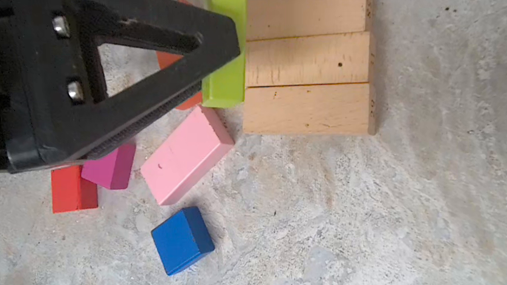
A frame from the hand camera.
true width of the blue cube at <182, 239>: 3.4 centimetres.
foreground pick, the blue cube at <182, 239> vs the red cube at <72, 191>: The blue cube.
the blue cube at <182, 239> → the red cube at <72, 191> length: 10.1 centimetres.
